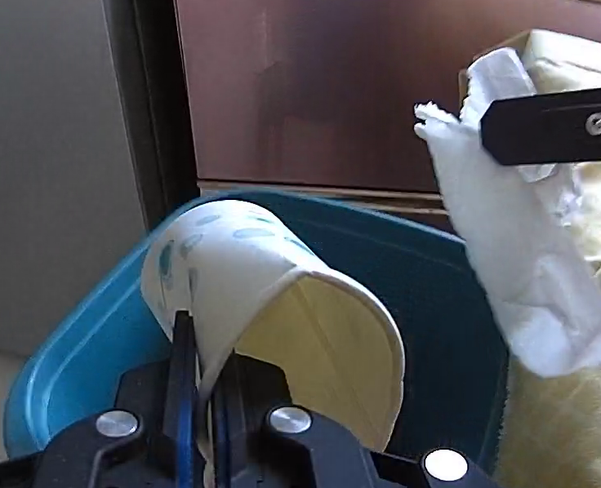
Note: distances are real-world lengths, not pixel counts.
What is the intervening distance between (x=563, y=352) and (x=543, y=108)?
77 mm

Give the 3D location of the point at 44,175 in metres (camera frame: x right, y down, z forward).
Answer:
(-0.339, -0.088, 0.605)

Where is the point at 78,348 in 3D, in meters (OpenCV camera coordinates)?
(-0.098, 0.049, 0.208)

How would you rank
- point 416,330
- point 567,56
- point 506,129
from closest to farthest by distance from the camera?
point 506,129 → point 416,330 → point 567,56

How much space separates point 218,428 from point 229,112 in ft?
1.944

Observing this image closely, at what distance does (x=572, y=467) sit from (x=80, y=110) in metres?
0.585

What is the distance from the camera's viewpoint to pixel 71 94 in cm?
52.5

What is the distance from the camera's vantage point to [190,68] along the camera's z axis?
1.965 feet

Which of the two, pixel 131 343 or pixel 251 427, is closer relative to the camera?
pixel 251 427

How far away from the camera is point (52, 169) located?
598mm

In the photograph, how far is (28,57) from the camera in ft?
1.617

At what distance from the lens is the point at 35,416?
172 mm

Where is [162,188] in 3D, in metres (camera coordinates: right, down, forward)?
(-0.191, -0.076, 0.678)

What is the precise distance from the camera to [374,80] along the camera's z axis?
593 mm

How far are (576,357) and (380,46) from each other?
499 mm

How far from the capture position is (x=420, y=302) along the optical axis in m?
0.268

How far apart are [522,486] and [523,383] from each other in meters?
0.043

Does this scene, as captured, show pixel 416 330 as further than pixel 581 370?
Yes

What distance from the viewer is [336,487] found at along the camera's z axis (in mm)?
71

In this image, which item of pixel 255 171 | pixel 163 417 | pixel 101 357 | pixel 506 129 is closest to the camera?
pixel 163 417

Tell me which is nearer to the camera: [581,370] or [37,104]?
[581,370]

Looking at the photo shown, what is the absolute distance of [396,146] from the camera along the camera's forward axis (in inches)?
25.65

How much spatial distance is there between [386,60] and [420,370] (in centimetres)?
41.3
